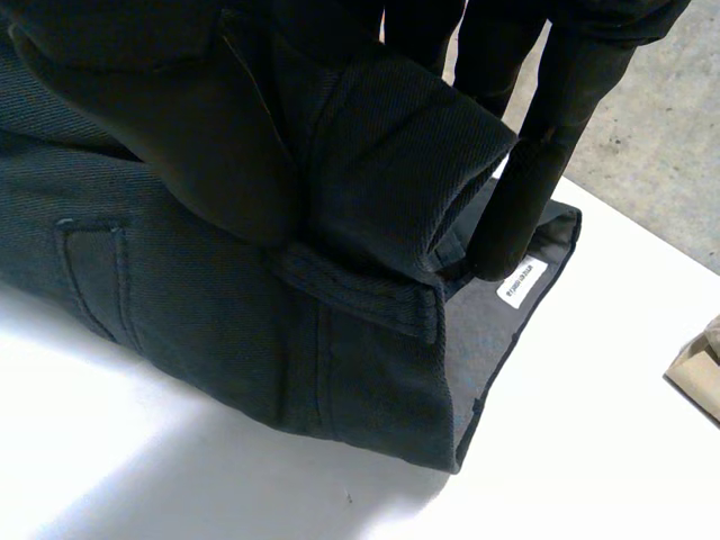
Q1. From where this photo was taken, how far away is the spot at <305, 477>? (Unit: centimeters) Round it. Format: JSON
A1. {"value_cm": 14}

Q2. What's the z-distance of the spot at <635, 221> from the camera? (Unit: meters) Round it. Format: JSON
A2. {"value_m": 0.63}

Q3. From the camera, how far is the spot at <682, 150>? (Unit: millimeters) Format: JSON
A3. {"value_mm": 579}

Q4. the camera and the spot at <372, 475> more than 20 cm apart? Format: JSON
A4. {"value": false}

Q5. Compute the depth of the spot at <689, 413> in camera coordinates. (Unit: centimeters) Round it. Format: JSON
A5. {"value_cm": 27}

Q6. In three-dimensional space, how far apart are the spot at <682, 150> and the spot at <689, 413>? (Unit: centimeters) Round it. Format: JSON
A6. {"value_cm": 45}

